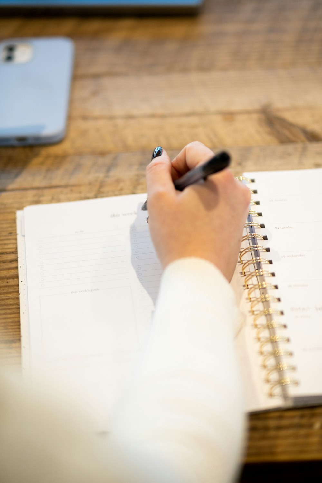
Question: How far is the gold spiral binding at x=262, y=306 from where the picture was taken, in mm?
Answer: The depth is 473 mm.

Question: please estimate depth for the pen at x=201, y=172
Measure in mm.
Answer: Its depth is about 438 mm.

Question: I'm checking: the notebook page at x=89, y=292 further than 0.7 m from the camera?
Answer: nope

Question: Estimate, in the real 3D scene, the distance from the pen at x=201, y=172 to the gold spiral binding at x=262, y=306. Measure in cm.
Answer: It's about 11.9 cm.

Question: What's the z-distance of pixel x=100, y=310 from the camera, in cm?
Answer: Depth: 48.0 cm.

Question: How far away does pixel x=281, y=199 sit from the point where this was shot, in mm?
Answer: Roughly 527 mm from the viewpoint.

